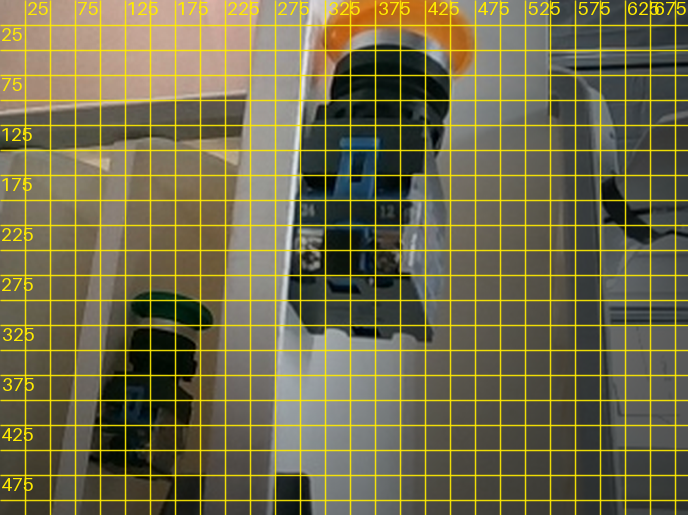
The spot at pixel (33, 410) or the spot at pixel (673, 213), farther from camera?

the spot at pixel (673, 213)

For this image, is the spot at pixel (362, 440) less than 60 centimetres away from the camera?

yes

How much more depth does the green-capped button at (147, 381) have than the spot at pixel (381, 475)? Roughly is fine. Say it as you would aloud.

five centimetres

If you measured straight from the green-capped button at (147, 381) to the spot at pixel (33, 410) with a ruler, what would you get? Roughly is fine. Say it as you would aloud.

seven centimetres

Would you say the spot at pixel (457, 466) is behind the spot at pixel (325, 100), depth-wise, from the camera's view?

yes

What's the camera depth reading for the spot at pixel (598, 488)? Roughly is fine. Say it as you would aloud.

twenty-nine centimetres

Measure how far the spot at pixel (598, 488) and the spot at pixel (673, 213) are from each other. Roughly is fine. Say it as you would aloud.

fifty-one centimetres

